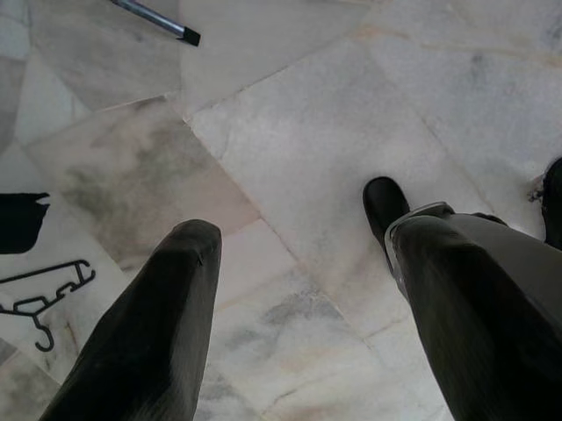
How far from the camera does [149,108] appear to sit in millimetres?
655

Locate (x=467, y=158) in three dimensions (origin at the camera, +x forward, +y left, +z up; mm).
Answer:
(592, -303, 86)

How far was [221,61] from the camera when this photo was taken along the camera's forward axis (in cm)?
62.4

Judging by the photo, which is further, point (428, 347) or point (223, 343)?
point (223, 343)

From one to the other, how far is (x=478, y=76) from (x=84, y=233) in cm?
77.8

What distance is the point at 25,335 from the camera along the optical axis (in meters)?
0.786

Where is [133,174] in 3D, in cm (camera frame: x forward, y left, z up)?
(67.9, 29.0, 6.8)

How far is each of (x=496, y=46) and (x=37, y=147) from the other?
0.856 m

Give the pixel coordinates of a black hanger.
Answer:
(43, 302)

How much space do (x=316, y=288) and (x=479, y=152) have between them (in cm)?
36.5

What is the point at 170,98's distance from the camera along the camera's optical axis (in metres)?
0.646

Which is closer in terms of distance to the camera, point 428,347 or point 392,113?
point 428,347

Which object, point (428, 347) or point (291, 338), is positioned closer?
point (428, 347)

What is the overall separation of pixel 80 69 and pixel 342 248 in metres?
0.593

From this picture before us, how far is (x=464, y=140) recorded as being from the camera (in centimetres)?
59.0

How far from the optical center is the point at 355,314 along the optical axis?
2.141 feet

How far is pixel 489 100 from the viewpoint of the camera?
57.6 centimetres

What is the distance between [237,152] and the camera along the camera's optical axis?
643mm
